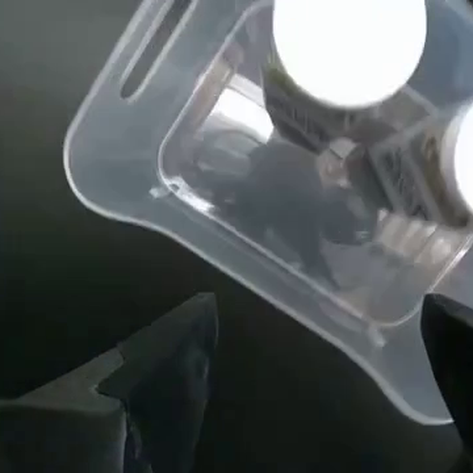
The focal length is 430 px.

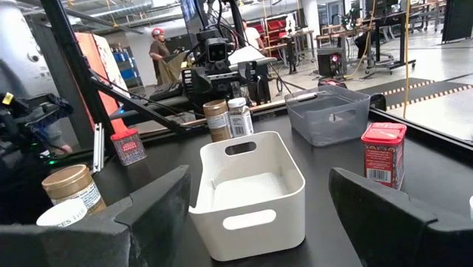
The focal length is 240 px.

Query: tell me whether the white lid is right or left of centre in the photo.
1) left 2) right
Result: 1
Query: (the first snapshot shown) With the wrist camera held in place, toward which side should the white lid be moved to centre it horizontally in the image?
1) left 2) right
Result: 1
